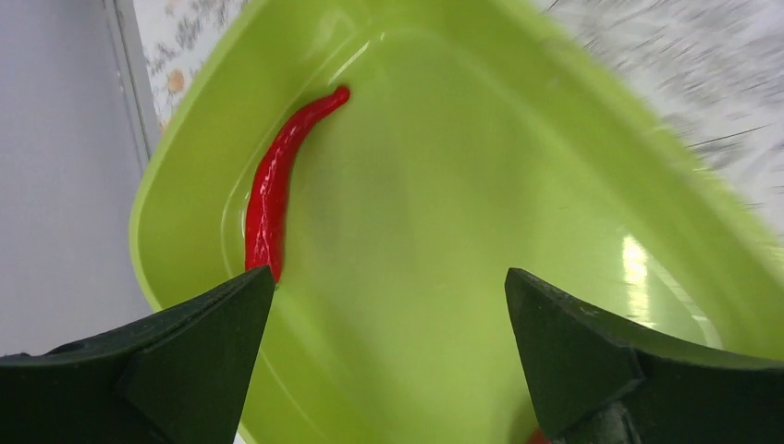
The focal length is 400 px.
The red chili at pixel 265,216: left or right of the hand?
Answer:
Left, I think.
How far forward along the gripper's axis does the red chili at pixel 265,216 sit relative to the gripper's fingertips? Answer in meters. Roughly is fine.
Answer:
About 0.11 m.
